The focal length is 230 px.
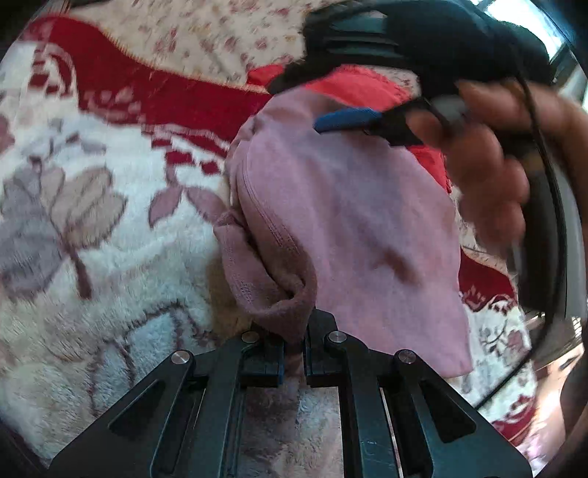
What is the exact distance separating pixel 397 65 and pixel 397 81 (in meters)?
0.334

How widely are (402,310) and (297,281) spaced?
0.589 feet

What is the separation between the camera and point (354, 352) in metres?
0.070

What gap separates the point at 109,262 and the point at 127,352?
0.053 meters

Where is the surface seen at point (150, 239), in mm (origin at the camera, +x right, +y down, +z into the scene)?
(-90, -1, 126)

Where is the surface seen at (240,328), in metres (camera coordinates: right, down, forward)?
(-0.030, 0.053, 0.127)

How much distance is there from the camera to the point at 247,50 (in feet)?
0.930

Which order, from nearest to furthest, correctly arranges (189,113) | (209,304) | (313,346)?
(313,346) < (209,304) < (189,113)

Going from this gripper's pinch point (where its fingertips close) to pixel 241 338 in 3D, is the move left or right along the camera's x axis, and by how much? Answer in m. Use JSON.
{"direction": "left", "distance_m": 0.019}

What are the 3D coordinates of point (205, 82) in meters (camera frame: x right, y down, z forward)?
(-0.112, -0.208, 0.228)

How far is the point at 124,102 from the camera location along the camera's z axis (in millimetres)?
179

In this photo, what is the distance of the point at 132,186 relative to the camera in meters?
0.137

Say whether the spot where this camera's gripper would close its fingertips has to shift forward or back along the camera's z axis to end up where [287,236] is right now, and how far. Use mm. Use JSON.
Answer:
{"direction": "back", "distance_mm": 28}

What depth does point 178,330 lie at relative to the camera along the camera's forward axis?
0.107 m

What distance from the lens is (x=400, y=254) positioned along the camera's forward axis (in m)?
0.228

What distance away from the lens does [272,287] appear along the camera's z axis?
9.6 centimetres

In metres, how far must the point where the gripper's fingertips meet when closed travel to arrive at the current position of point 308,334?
0.044

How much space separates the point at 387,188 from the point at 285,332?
0.201m

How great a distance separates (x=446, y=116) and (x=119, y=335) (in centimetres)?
20.0

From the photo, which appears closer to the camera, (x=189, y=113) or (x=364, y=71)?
(x=189, y=113)

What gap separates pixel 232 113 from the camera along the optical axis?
0.228 meters

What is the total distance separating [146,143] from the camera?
0.171 m

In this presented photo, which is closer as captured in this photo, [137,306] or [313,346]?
[313,346]

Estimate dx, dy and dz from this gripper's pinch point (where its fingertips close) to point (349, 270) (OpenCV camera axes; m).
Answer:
(0.051, -0.009, 0.062)

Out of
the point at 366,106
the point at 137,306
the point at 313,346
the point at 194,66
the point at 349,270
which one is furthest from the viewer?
the point at 194,66

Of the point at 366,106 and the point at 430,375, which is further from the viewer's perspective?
the point at 366,106

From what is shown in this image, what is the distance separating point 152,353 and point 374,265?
198 millimetres
